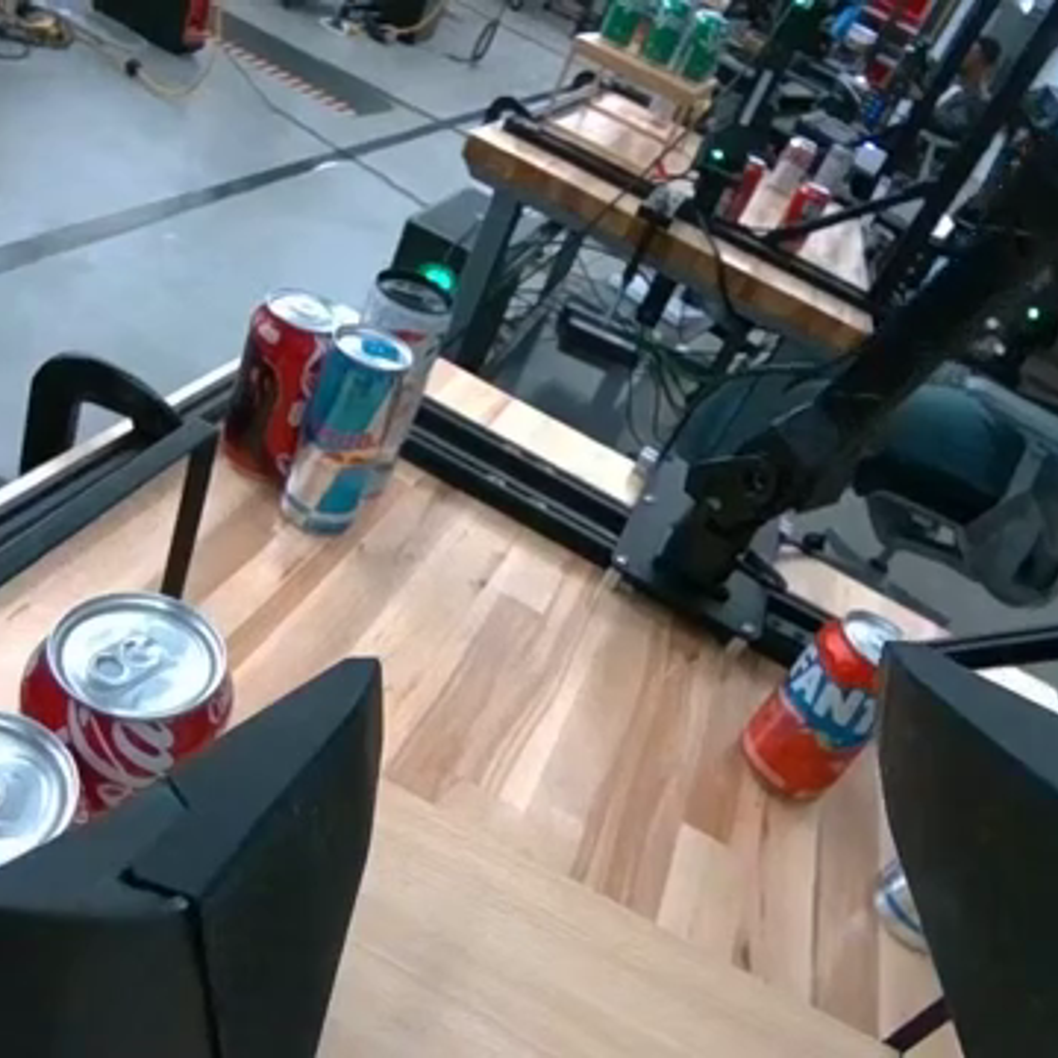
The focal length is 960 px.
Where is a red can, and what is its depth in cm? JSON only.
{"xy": [295, 318], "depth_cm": 61.0}
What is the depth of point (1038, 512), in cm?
186.4
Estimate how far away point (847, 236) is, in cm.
193.1
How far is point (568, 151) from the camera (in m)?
1.798
